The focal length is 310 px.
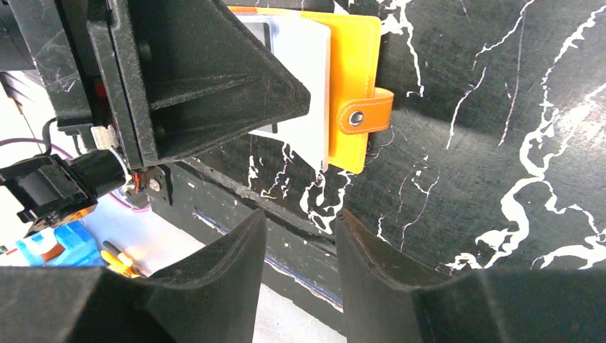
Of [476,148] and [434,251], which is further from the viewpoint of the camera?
[434,251]

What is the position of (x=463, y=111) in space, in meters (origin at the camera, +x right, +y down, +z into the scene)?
(0.098, -0.039, 0.188)

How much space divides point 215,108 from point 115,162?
37.2 centimetres

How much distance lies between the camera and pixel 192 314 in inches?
2.00

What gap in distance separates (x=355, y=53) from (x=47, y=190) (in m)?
0.375

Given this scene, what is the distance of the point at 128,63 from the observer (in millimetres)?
92

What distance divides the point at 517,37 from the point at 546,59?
0.018 meters

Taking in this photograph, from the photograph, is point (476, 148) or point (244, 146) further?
point (244, 146)

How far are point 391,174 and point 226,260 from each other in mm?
177

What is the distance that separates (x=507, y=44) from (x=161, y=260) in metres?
0.605

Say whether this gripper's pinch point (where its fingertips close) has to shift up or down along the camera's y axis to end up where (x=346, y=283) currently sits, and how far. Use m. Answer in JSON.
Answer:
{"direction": "down", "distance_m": 0.018}

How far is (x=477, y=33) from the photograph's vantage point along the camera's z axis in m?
0.166

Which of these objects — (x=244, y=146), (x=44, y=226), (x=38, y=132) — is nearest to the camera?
(x=244, y=146)

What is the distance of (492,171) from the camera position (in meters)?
0.197

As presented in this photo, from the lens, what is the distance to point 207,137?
12.9 centimetres

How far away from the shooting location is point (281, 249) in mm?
364

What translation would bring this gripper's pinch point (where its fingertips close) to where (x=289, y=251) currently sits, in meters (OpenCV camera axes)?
(-0.014, 0.070, 0.209)

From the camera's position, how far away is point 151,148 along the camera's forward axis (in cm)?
11.1

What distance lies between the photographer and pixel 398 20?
18.2 cm

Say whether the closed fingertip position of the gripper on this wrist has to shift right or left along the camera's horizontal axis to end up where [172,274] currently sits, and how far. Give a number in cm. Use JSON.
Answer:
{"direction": "left", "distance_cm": 2.8}

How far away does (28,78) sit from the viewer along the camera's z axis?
503mm

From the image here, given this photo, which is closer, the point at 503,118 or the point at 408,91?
the point at 503,118

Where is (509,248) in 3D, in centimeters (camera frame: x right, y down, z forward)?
(14.4, 5.1, 21.5)

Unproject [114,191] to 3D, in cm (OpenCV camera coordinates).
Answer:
(-33.0, 3.0, 53.8)

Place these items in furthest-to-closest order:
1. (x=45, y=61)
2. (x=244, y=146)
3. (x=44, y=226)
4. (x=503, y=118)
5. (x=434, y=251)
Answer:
(x=44, y=226), (x=244, y=146), (x=434, y=251), (x=503, y=118), (x=45, y=61)

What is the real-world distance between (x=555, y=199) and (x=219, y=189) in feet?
1.042

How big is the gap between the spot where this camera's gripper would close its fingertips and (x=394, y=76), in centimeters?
11.4
